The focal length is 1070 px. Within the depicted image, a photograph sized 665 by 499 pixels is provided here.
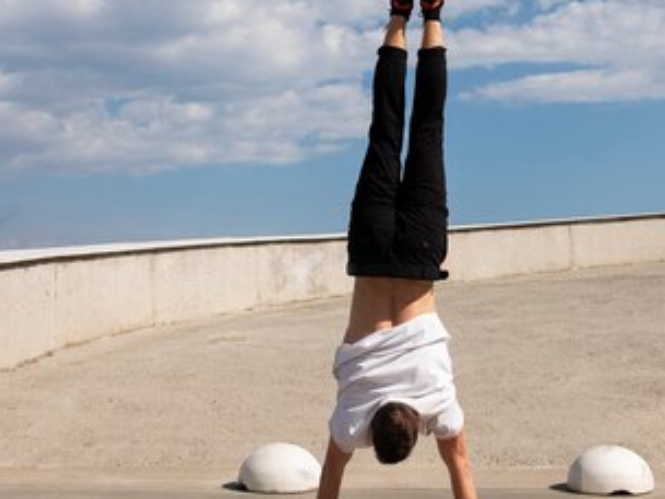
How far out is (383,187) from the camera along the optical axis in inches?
207

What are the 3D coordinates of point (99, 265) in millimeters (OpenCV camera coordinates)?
(-3348, 229, 15974)

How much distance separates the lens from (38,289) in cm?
1432

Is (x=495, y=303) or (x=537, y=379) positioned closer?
(x=537, y=379)

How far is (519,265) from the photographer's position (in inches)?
1021

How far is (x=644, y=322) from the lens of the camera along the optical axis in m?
15.5

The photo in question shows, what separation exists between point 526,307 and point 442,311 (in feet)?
4.68

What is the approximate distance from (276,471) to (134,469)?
5.56 ft

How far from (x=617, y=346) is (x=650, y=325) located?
1.84 m

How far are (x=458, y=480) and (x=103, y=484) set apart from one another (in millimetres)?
3601

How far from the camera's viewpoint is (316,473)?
7659 mm

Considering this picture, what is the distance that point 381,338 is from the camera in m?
5.12

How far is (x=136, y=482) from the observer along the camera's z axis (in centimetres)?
811

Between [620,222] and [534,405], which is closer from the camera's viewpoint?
[534,405]

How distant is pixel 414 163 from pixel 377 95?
0.42m

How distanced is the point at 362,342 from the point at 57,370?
883 cm

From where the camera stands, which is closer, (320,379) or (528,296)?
(320,379)

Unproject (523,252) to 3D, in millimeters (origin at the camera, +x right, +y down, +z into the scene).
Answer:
(4707, 85, 25994)

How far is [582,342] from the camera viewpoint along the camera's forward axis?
46.3 ft

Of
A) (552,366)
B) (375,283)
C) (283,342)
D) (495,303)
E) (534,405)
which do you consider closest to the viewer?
(375,283)

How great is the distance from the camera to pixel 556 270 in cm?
2646

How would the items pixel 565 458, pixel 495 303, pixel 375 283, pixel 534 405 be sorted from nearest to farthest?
1. pixel 375 283
2. pixel 565 458
3. pixel 534 405
4. pixel 495 303

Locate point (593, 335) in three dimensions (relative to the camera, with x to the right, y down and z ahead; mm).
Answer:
(3619, 1202, 14578)
